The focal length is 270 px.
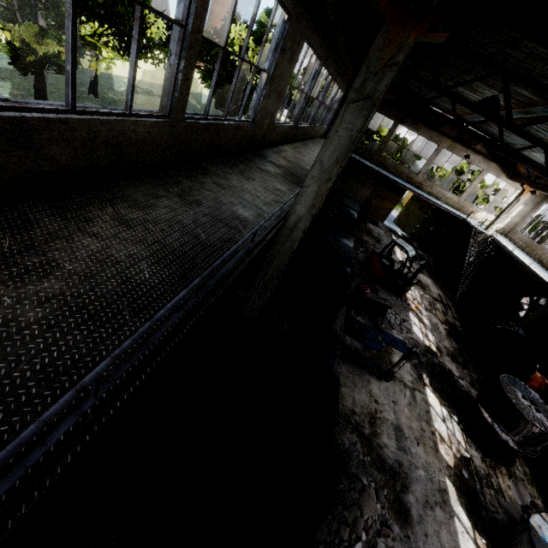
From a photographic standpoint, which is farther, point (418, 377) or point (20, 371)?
point (418, 377)

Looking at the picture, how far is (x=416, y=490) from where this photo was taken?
6926mm

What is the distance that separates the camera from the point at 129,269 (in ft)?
9.97

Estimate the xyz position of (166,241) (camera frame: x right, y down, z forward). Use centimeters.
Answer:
(-145, -44, 370)

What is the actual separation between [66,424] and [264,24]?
3606cm

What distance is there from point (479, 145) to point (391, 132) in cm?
678

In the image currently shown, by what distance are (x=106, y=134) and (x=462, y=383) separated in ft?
46.7

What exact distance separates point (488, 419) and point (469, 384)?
9.97 ft

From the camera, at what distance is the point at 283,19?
6.99 metres

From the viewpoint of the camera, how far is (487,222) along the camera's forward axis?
23.9 m

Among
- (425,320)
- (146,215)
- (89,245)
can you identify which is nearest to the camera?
(89,245)

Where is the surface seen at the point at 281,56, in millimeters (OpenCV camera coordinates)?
(201, -6021, 7570)

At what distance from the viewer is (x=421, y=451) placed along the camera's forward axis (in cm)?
789

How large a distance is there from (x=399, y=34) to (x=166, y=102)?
3.70m

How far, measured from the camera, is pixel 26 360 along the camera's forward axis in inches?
77.5

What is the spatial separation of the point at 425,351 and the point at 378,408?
5077mm

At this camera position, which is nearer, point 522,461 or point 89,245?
point 89,245

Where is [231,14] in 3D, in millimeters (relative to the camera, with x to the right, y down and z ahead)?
(-766, -4698, 4953)

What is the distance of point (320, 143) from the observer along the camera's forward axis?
1984 cm

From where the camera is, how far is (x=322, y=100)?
52.0 feet

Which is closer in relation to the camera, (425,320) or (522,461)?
(522,461)

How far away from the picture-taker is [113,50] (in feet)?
39.4

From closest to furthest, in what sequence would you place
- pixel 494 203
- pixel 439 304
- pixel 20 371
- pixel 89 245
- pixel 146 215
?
pixel 20 371 < pixel 89 245 < pixel 146 215 < pixel 439 304 < pixel 494 203
